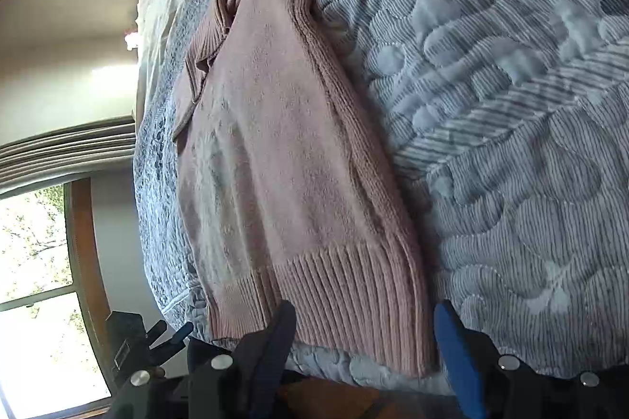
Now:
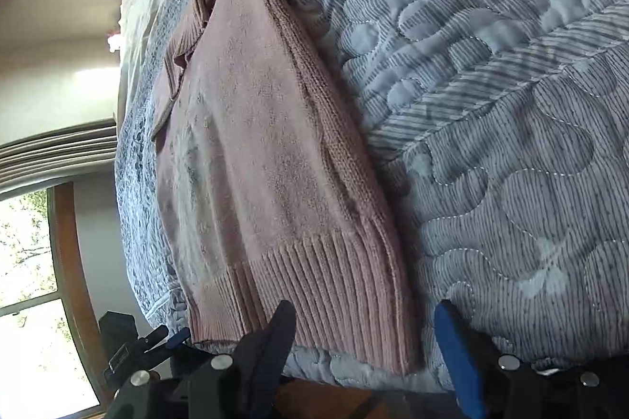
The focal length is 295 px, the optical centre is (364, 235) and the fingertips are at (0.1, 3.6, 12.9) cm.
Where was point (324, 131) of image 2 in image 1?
[352, 150]
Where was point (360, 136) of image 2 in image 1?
[386, 156]
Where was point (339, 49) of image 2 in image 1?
[365, 69]
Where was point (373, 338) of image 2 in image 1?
[393, 343]
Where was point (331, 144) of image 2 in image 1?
[359, 163]
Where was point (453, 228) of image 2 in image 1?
[471, 246]
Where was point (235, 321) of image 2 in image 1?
[257, 321]
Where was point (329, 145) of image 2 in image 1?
[357, 164]
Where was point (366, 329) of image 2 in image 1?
[386, 334]
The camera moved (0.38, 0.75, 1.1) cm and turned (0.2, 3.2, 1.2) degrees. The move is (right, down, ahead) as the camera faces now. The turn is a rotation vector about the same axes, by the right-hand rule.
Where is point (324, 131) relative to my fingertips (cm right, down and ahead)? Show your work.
Same point in image 1: (352, 150)
Lens distortion: too large to triangulate
Depth ≈ 13.9 cm
Right of the camera ≈ -2.0 cm
Down from the camera ≈ -5.2 cm
Offset = (right, down, depth) - fingertips = (-2.0, -5.2, 13.9) - (0.1, 3.6, 12.9) = (-2.1, -8.8, 1.0) cm
Would the fingertips close on that exact spot? no
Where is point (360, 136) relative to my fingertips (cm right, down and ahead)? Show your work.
Same point in image 1: (386, 156)
Lens distortion: too large to triangulate
Depth ≈ 13.4 cm
Right of the camera ≈ -0.2 cm
Down from the camera ≈ -4.7 cm
Offset = (right, down, depth) - fingertips = (-0.2, -4.7, 13.4) - (0.1, 3.6, 12.9) = (-0.3, -8.3, 0.5) cm
Would the fingertips close on that exact spot? no
